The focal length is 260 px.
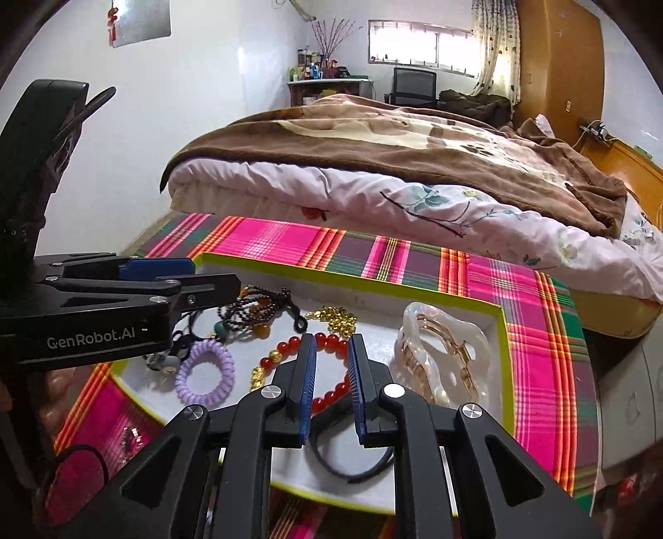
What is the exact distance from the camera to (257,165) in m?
0.59

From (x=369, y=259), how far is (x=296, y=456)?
19.5 cm

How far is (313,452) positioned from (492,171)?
0.84 meters

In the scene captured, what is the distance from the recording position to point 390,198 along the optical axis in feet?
1.61

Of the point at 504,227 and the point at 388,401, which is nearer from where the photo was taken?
the point at 388,401

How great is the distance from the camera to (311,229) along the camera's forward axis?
11.92 inches

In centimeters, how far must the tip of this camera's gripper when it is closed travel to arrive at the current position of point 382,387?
5.1

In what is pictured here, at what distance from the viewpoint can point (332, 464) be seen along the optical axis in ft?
0.41

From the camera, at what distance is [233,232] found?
30.9 centimetres

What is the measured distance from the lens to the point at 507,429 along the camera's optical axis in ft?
0.35

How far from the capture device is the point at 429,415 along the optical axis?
0.212 ft

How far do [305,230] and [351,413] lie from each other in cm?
21.7

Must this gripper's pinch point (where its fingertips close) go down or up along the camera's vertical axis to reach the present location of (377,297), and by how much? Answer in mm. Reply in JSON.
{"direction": "up", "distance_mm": 22}

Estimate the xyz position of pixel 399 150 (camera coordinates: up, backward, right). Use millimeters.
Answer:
(372, -659, 203)

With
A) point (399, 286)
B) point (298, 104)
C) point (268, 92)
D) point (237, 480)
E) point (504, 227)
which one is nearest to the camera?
point (237, 480)

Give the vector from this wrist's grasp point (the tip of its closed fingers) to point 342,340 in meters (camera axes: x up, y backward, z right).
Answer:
(-0.009, -0.054, 0.008)

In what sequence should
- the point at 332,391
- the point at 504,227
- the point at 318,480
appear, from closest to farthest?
the point at 318,480 < the point at 332,391 < the point at 504,227

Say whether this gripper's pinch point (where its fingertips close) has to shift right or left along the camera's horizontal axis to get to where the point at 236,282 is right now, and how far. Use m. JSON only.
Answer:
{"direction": "left", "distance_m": 0.055}

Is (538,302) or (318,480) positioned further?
(538,302)

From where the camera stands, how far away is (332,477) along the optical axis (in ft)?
0.39

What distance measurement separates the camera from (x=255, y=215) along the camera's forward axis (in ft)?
2.10

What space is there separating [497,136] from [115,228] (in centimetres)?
220.5

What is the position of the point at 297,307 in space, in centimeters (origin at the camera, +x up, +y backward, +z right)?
(-2.4, -21.1, -2.7)

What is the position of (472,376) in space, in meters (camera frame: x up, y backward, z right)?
(-0.061, -0.131, 0.088)

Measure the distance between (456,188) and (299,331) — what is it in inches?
19.16

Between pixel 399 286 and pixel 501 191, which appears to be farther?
pixel 501 191

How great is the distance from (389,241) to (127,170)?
138.1 centimetres
